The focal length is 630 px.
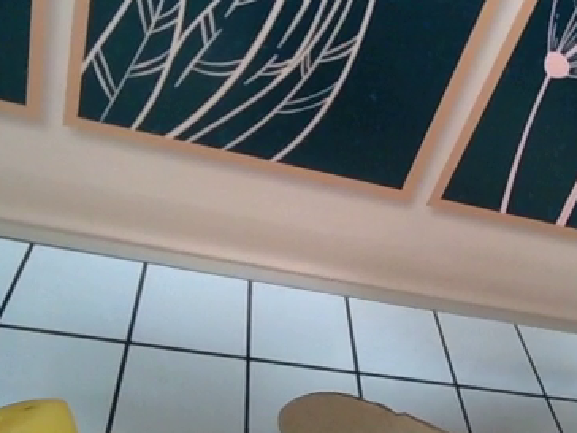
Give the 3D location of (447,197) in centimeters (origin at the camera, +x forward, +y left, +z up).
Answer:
(62.5, -16.2, 1.9)

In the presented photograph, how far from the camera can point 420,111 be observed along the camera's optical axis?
568 mm

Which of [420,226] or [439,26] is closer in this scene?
[439,26]

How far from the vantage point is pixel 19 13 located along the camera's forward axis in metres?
0.51

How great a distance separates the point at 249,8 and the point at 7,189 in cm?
28.6

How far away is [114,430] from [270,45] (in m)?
0.32

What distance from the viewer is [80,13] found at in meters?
0.51

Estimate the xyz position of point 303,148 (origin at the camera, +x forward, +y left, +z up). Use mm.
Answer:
(589, -15, 64)

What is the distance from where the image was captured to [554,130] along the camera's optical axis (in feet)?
1.91

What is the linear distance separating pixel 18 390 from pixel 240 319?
0.19 metres

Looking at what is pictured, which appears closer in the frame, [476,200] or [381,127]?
[381,127]

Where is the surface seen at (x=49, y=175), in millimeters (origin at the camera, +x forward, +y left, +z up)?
(599, 217, 38)

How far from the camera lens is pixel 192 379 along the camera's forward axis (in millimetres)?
516

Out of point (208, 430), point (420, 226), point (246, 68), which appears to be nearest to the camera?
point (208, 430)

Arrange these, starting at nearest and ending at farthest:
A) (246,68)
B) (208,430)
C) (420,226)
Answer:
(208,430), (246,68), (420,226)

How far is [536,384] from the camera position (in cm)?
61.3

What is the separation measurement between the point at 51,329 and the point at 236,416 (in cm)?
16.4

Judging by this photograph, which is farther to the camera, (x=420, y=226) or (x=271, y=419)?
(x=420, y=226)

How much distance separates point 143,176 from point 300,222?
0.517 ft

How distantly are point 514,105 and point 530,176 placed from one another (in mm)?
87

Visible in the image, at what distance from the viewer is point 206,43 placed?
1.732 ft

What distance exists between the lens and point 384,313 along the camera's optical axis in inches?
25.12

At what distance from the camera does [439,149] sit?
0.59m
